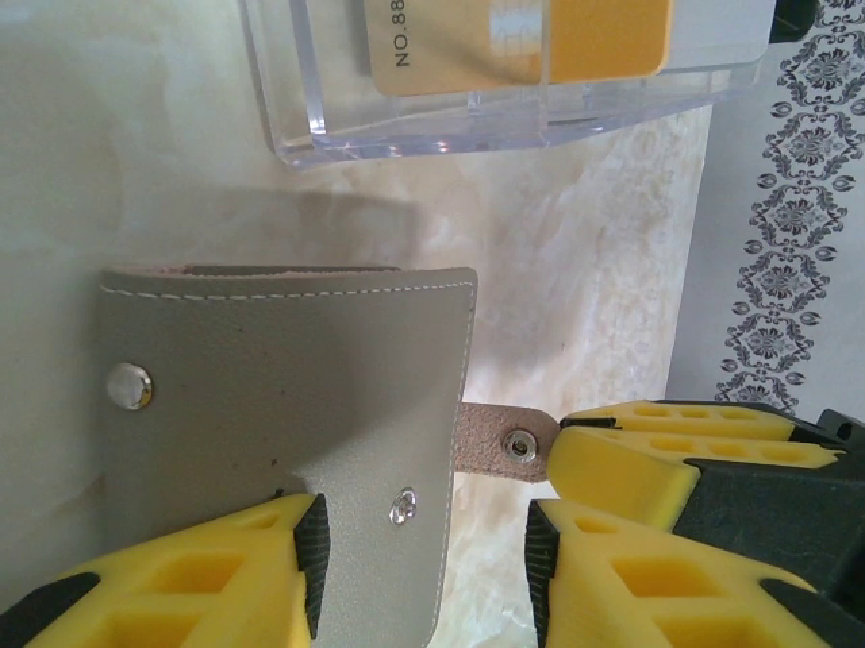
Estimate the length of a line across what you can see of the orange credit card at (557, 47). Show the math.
Physical size ≈ 5.4 cm
Opposite edges: (371, 47), (668, 47)
Apparent size = 668 - 371 = 297 px
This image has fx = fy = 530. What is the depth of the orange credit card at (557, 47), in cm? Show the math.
Distance from the camera = focal length × physical size / apparent size = 530 × 5.4 / 297 = 9.6 cm
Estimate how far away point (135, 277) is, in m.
0.074
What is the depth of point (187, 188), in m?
0.086
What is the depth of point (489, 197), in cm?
16.6
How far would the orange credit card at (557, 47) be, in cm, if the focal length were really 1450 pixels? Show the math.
Distance from the camera = focal length × physical size / apparent size = 1450 × 5.4 / 297 = 26.4 cm
